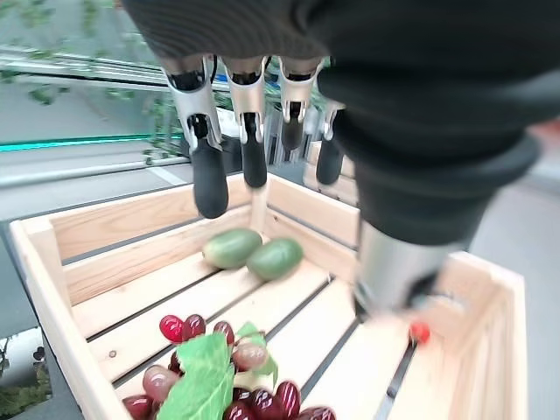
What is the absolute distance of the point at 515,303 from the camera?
27.3 centimetres

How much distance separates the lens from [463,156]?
0.200ft

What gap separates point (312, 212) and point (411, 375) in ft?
0.84

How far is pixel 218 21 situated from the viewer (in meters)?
0.06

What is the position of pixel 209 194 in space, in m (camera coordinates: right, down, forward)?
(-0.036, -0.014, 0.129)

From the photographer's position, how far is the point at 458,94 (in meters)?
0.05

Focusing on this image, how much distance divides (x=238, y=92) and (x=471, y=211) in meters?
0.12

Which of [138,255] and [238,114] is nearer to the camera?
[238,114]

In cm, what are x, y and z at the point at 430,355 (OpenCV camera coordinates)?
(17.3, 15.7, 33.1)

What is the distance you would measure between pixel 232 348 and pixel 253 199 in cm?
29.3

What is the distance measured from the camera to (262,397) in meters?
0.23

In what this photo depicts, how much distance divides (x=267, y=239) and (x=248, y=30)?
0.45m

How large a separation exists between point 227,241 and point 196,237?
5.3cm

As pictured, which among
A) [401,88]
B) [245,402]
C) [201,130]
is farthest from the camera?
[245,402]

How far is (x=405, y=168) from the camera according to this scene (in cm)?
6.6

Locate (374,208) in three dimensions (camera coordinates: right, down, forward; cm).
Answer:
(2.6, -0.5, 8.2)

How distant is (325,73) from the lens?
6.3cm

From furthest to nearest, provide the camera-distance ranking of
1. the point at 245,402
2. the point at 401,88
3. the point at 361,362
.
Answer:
the point at 361,362 → the point at 245,402 → the point at 401,88

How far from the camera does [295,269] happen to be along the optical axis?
0.44m

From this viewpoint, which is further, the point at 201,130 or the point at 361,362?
the point at 361,362

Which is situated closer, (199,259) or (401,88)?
(401,88)

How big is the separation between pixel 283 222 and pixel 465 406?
1.107 feet

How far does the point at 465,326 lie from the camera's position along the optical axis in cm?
33.1
